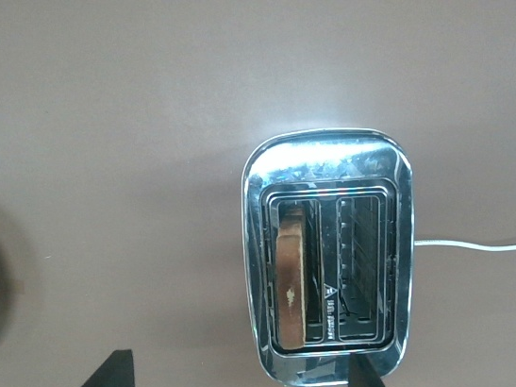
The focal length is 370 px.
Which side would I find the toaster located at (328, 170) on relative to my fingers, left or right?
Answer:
Right.
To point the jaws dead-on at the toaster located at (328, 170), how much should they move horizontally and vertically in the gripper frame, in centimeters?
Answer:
6.3 centimeters to the right, 9.1 centimeters up.
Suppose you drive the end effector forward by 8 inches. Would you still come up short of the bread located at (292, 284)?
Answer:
No
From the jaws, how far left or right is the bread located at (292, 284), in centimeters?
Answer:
3.1 centimeters to the right.
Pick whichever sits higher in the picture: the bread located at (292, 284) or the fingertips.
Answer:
The bread located at (292, 284).
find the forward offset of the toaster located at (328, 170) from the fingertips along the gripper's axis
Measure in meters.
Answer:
Roughly 0.160 meters.
